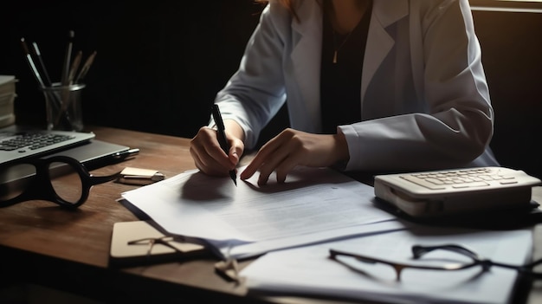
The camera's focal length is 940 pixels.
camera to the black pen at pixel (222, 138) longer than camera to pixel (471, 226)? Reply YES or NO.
YES
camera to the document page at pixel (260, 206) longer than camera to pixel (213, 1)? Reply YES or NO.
NO
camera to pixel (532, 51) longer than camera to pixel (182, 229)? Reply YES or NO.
YES
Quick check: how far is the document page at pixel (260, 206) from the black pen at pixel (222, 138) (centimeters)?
Close to 17.2 cm.
